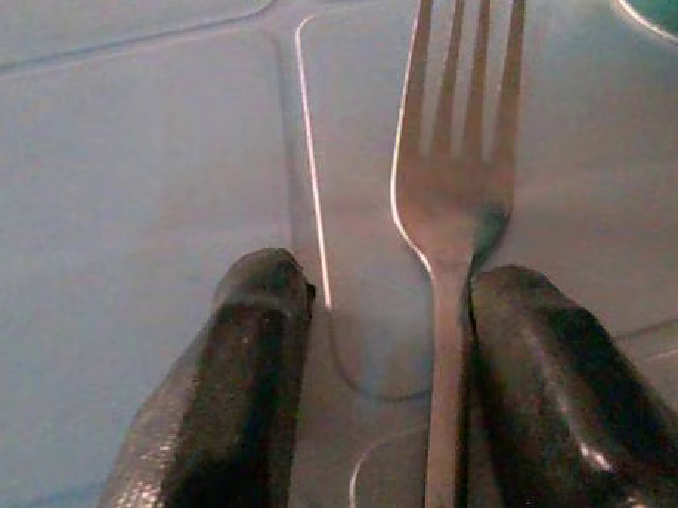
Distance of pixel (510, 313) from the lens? 80 mm
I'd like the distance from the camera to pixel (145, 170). 128 mm
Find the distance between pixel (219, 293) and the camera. 91 mm
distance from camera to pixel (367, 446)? 93 mm
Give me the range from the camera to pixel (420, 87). 132 mm
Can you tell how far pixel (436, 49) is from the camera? 138 mm
